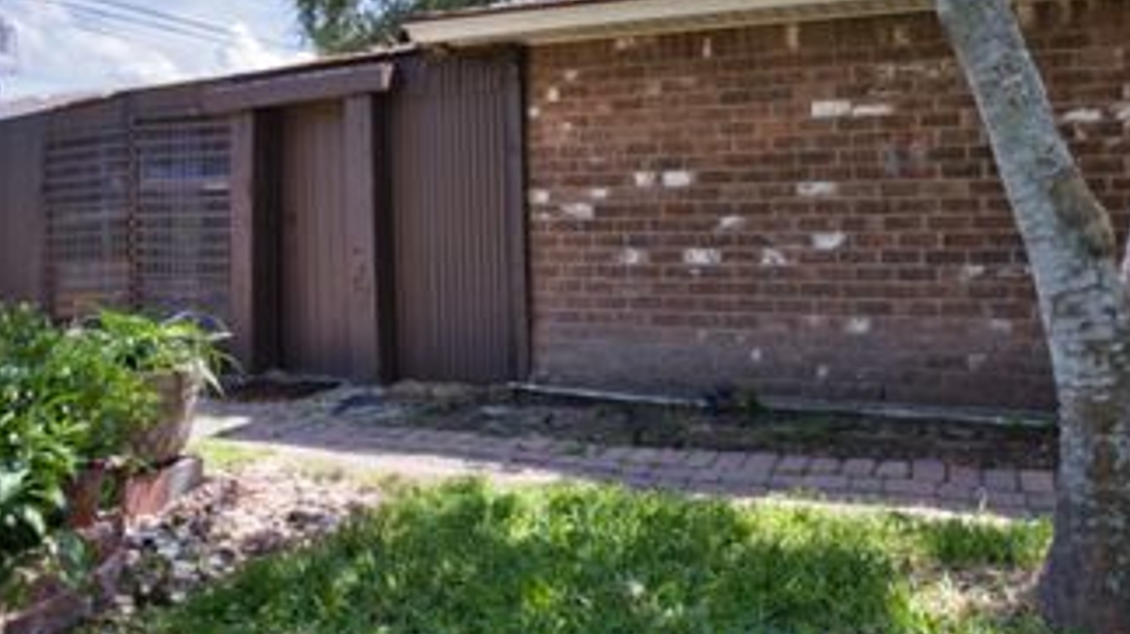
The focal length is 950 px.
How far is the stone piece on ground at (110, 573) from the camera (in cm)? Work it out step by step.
Edges: (112, 547), (104, 607)
Real span ~ 18.4 cm
Span in the image = sqrt((112 - 104)**2 + (607 - 547)**2) = 61 px
Distance from the camera = focal length * real span / span in the image = 950 * 18.4 / 61 = 286.6 cm
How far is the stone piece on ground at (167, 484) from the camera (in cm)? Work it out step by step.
Edges: (122, 503), (202, 473)
Real span ~ 31.2 cm
Span in the image = sqrt((202 - 122)**2 + (503 - 473)**2) = 85 px
Distance from the camera = focal length * real span / span in the image = 950 * 31.2 / 85 = 348.7 cm
